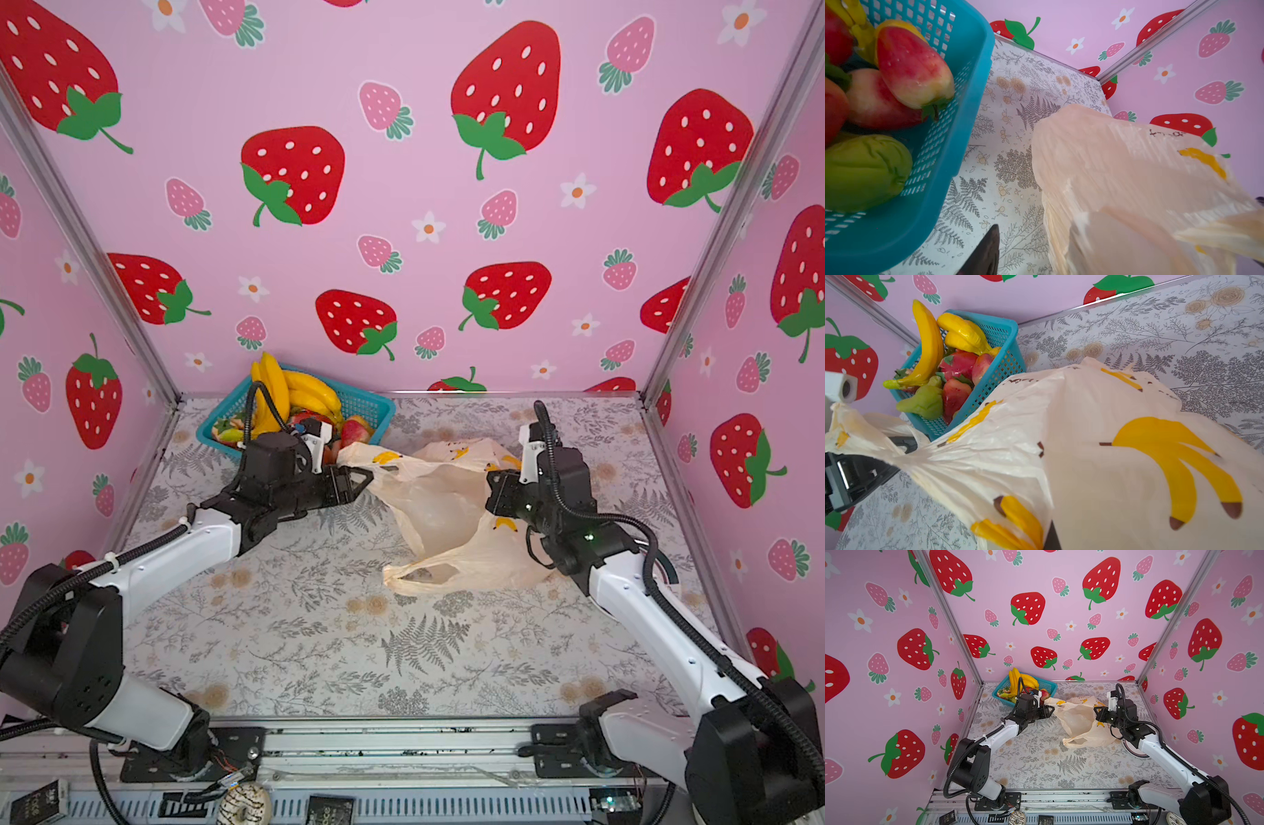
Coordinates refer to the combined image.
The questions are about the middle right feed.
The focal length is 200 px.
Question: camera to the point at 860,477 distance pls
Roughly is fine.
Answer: 0.21m

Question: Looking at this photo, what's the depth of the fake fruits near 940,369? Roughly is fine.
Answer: 0.48m

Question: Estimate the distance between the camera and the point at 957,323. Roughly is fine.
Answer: 0.43m

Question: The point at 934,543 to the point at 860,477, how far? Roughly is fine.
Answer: 0.25m

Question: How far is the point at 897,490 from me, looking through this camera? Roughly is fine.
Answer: 0.51m

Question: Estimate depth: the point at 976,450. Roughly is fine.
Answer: 0.13m

